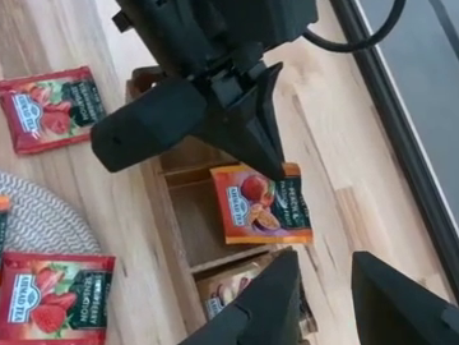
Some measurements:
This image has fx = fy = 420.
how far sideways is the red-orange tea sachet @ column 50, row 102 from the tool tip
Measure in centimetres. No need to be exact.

21 centimetres to the left

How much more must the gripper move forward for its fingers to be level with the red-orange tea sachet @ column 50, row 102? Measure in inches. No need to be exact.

approx. 10 inches

